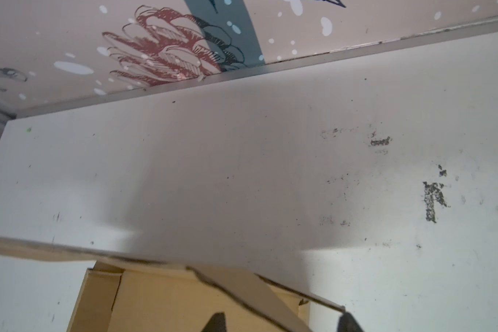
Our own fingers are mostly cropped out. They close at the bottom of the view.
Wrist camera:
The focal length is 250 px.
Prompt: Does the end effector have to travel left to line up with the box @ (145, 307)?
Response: Yes

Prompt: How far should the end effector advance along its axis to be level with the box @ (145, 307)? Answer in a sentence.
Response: The approach depth from the fingertips to the box @ (145, 307) is about 16.8 centimetres.

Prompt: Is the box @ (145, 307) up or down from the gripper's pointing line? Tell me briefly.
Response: Go down.

